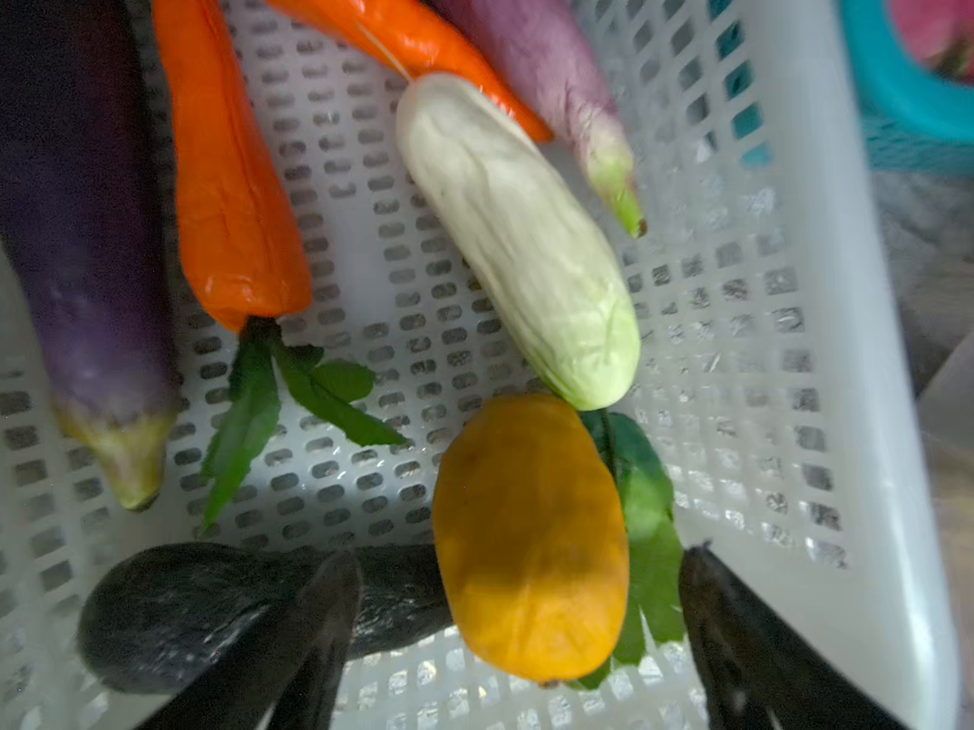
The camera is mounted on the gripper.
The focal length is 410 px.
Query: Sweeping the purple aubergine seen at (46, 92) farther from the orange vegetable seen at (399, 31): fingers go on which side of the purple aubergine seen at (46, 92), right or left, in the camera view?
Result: right
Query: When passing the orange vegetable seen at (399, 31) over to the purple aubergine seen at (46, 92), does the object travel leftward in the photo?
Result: yes
